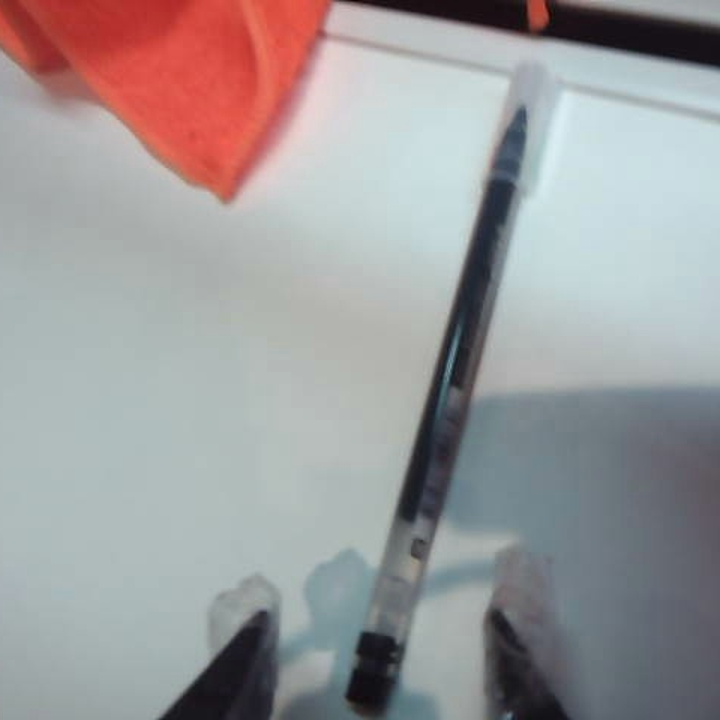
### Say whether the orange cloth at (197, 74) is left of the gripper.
Yes.

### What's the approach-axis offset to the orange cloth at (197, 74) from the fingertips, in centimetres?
17.0 centimetres.

